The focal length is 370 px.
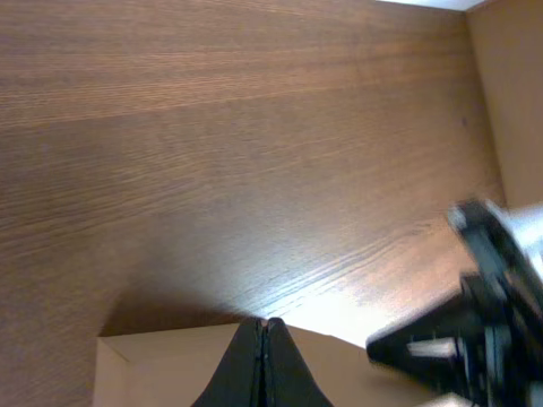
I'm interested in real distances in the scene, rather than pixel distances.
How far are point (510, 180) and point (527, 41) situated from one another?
0.320m

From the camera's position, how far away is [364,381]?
0.781 ft

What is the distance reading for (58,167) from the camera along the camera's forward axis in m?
0.322

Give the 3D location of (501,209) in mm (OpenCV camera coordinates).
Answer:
(574, 15, 915)

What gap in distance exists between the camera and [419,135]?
0.702 meters

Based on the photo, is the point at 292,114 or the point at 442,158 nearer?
the point at 292,114

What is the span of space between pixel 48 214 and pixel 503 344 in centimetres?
35.3

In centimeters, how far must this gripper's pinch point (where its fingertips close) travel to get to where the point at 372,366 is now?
20.1

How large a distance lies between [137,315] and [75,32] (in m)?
0.275

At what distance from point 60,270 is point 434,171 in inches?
26.08

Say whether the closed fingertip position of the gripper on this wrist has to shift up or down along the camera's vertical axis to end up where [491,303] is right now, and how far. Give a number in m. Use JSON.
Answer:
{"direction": "down", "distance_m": 0.031}

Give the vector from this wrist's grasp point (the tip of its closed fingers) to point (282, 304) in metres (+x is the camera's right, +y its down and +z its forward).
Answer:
(0.015, 0.093, 0.365)

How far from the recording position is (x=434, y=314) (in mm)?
250

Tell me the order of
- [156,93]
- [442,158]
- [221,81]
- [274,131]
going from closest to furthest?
[156,93], [221,81], [274,131], [442,158]

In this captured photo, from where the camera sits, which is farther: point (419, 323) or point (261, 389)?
point (419, 323)

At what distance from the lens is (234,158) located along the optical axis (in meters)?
0.438

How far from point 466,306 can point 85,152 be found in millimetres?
336

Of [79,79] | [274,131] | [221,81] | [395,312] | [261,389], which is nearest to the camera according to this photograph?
[261,389]

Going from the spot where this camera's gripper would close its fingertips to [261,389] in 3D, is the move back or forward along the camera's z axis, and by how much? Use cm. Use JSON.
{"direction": "back", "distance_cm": 2.0}

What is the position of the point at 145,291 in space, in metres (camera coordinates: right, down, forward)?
(-0.124, 0.086, 0.358)

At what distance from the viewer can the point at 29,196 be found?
12.07 inches

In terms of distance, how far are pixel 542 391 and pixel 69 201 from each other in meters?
0.367

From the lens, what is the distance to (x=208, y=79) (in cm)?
42.6

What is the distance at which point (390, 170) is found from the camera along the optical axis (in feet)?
2.076

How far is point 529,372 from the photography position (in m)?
0.209

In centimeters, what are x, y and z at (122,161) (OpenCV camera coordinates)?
(-14.5, -4.1, 35.7)

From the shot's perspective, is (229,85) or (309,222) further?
(309,222)
